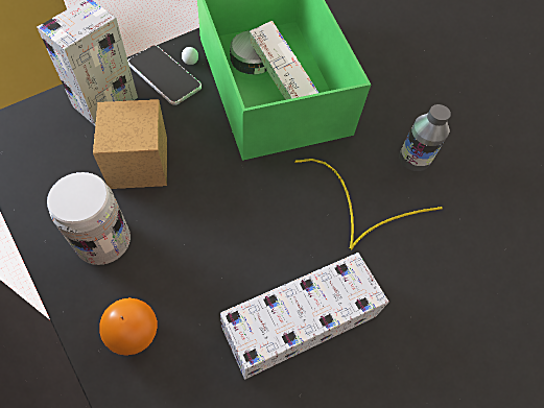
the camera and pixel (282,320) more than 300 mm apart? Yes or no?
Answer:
Yes.
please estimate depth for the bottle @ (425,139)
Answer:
Approximately 724 mm.
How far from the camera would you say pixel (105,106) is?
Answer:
Somewhere near 699 mm.
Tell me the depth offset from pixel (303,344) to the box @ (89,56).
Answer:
113 mm behind.
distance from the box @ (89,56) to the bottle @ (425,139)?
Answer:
approx 520 mm
